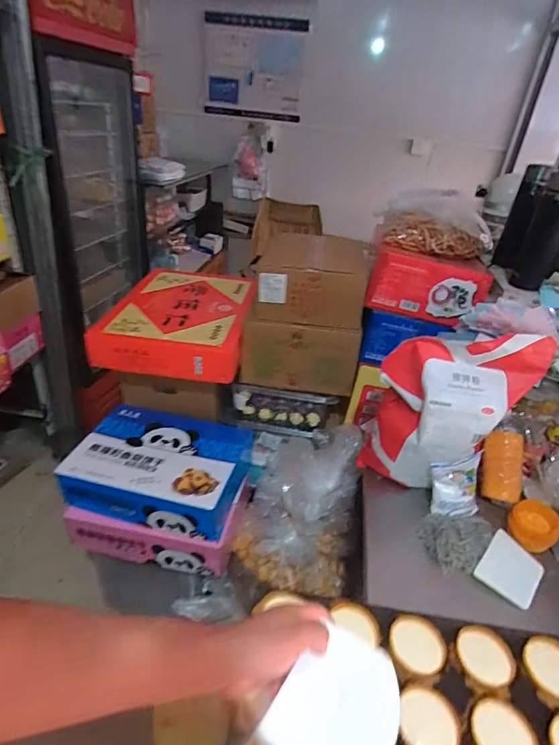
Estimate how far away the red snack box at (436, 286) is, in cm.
101.6
